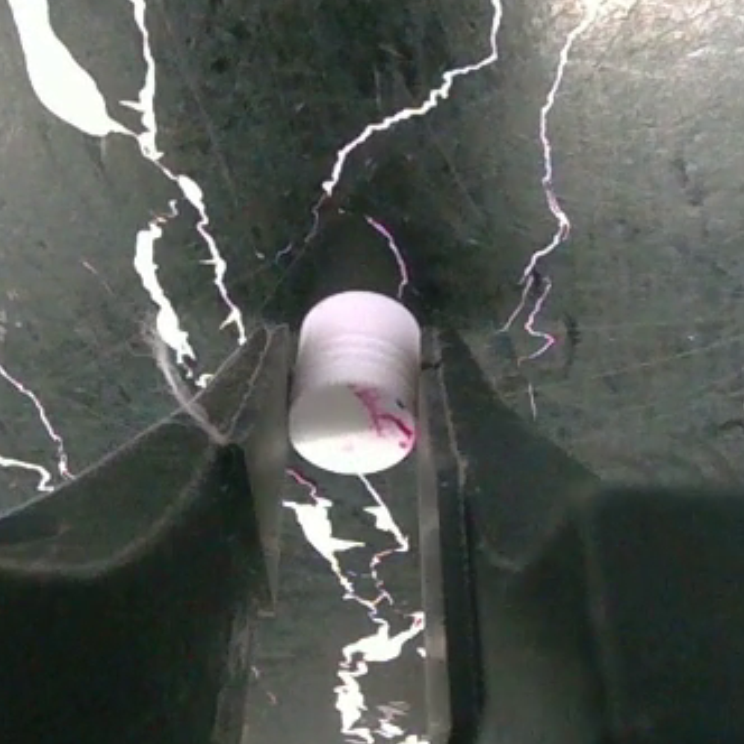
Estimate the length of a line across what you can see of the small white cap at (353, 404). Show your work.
True span ≈ 2.7 cm
Edges: (349, 474), (361, 293)
Apparent span = √((361 - 349)² + (474 - 293)²) = 181 px
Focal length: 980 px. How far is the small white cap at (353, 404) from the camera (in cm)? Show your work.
Depth = focal length · true span / apparent span = 980 · 2.7 / 181 = 14.6 cm
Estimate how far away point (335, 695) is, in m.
0.22
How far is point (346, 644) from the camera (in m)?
0.21
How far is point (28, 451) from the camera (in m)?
0.18
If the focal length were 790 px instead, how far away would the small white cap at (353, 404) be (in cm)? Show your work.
Depth = focal length · true span / apparent span = 790 · 2.7 / 181 = 11.8 cm
